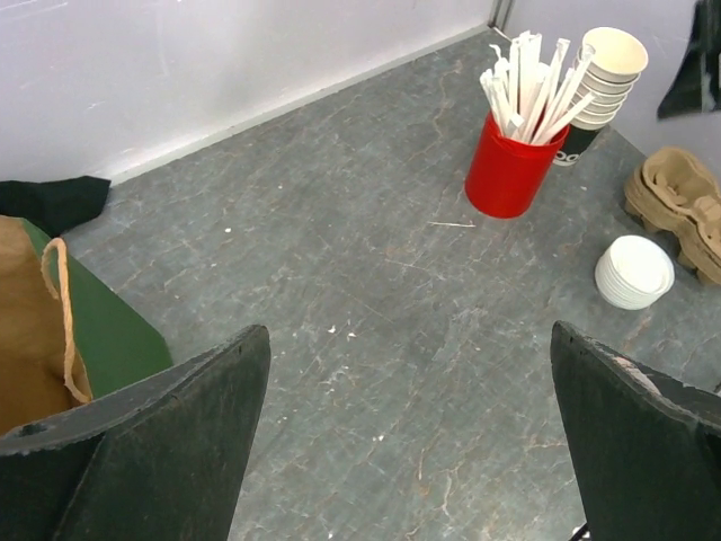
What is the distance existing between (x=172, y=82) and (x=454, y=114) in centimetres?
42.5

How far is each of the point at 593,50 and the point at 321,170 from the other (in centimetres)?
39.6

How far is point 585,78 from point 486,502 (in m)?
0.533

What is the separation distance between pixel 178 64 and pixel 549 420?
654 mm

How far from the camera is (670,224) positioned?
639 mm

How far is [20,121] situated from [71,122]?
5.1cm

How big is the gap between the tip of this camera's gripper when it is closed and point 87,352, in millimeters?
284

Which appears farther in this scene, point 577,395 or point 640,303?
point 640,303

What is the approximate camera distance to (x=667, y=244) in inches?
27.08

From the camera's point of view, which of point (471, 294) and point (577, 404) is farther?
point (471, 294)

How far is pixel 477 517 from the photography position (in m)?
0.512

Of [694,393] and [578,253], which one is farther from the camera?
[578,253]

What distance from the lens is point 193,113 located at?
73.2 cm

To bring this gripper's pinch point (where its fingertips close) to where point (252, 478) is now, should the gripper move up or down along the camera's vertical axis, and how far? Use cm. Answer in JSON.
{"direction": "down", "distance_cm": 20.3}

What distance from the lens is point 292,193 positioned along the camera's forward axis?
2.344 feet

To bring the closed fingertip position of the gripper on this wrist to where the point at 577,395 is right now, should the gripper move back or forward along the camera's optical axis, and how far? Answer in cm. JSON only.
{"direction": "back", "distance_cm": 3.0}

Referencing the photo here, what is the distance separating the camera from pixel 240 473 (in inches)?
5.03

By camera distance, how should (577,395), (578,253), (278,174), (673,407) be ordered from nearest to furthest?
(673,407) → (577,395) → (578,253) → (278,174)

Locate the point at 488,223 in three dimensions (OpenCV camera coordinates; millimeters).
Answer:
(188, -68, 697)

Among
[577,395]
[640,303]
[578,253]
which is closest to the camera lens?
[577,395]

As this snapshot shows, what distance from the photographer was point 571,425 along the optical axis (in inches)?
4.83

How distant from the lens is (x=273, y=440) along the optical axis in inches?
21.69

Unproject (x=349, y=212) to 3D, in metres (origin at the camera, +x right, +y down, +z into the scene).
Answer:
(-0.013, -0.083, 0.701)

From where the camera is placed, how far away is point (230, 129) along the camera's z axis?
2.526 feet

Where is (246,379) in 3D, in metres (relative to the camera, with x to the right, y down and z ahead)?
(-0.029, 0.028, 0.131)

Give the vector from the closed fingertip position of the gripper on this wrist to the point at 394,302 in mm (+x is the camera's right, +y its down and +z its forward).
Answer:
(31, 23, 485)

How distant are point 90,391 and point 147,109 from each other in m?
0.490
